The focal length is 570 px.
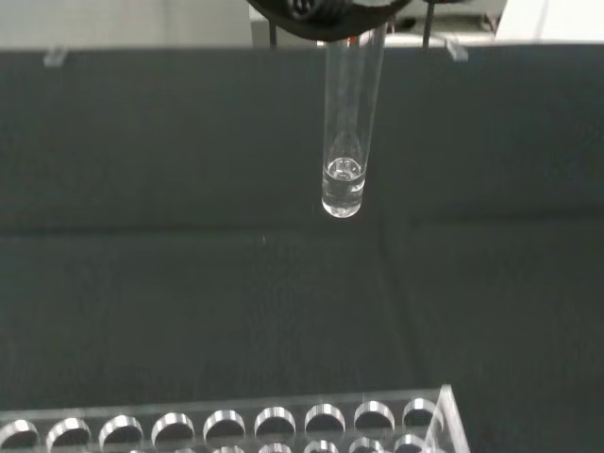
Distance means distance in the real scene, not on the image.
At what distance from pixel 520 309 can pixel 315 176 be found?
22.1 cm

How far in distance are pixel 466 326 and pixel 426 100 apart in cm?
32.8

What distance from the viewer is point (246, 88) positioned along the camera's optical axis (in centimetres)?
67.4

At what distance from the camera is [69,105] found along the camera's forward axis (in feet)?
2.068

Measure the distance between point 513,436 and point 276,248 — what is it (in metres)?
0.222

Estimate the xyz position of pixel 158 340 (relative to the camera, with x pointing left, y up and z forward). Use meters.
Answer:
(0.102, -0.079, 0.404)

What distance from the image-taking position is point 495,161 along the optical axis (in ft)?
1.904

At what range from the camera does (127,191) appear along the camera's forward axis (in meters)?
0.525

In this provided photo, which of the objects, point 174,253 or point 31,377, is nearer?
point 31,377

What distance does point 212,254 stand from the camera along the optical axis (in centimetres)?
46.8

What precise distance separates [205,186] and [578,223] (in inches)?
13.23

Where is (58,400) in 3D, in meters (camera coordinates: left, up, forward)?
(0.155, -0.109, 0.367)

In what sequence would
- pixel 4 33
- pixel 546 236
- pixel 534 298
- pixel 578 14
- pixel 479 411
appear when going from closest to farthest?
1. pixel 479 411
2. pixel 534 298
3. pixel 546 236
4. pixel 578 14
5. pixel 4 33

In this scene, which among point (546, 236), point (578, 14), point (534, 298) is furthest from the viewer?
point (578, 14)

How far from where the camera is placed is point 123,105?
0.636 metres

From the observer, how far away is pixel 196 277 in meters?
0.448

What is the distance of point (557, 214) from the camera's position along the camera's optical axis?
0.522 m

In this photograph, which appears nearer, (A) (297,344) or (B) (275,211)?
(A) (297,344)

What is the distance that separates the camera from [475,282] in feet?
1.495

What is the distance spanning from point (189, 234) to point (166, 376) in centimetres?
13.8

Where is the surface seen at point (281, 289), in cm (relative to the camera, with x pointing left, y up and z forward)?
(1.8, -4.8, 44.3)

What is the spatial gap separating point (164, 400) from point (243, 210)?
192 mm
